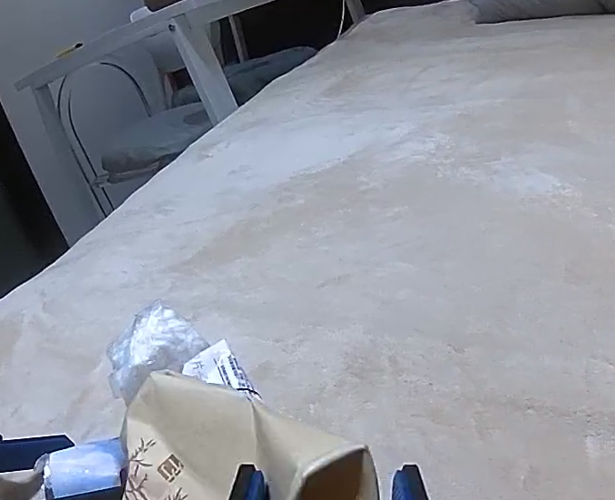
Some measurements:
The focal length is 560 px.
camera-nearest of pixel (160,73) and pixel (237,114): pixel (237,114)
pixel (181,224)-to-pixel (384,53) depth gap: 55.9 centimetres
nearest to cam (pixel (18,196)|pixel (600,378)): pixel (600,378)
pixel (328,472) depth estimate: 11.0 centimetres
straight-line distance pixel (328,472) to pixel (600,378): 18.0 centimetres
